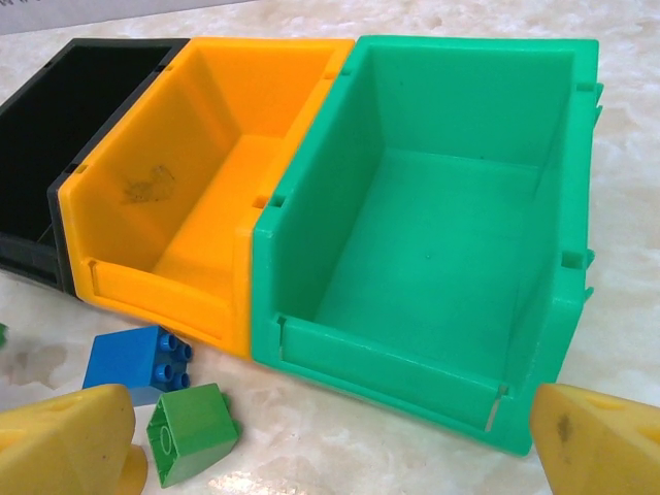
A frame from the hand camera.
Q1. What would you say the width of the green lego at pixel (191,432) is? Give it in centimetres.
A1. Somewhere near 4.4 centimetres.

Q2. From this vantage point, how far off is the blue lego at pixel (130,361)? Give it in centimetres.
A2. Estimated at 20.4 centimetres.

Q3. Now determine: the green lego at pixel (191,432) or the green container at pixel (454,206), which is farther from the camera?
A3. I think the green container.

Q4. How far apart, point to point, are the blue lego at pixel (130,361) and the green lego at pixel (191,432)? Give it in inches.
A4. I'd say 2.0 inches.

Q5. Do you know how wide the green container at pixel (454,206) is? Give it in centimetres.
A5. Roughly 12.3 centimetres.

